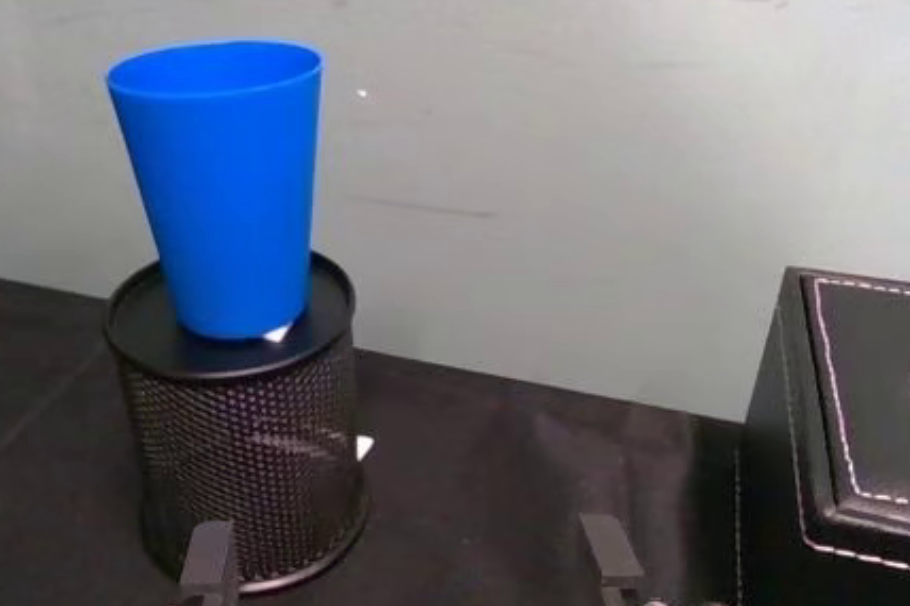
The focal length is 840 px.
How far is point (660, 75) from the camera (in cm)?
56.2
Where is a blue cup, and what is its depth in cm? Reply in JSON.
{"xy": [226, 186], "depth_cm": 23.4}
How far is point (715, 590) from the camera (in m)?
0.292
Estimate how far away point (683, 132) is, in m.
0.574
